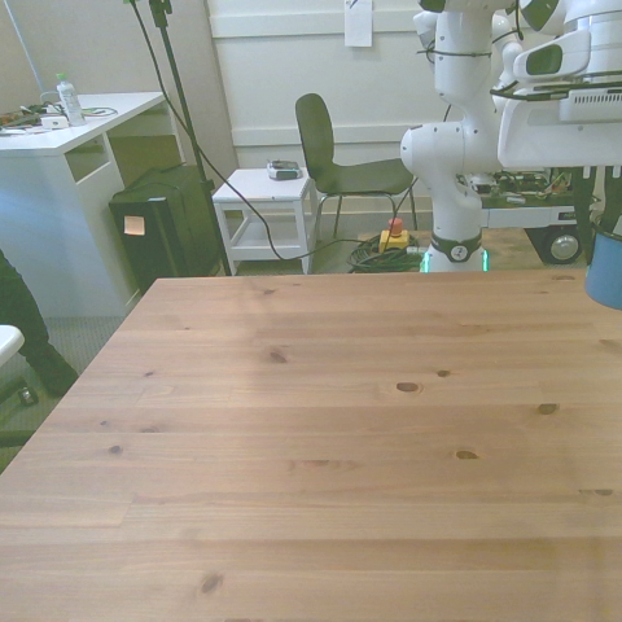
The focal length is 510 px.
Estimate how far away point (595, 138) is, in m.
0.476
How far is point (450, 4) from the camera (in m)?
0.837
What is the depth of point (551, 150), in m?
0.491
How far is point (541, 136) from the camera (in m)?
0.490
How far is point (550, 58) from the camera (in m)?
0.452
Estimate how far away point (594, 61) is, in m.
0.435
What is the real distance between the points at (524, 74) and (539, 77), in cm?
1.4
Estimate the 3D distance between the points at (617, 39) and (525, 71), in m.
0.077
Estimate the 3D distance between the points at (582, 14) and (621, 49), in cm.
4.6
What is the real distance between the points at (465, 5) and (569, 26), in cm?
46.7
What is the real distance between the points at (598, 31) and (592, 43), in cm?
0.9
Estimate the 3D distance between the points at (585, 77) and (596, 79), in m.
0.011
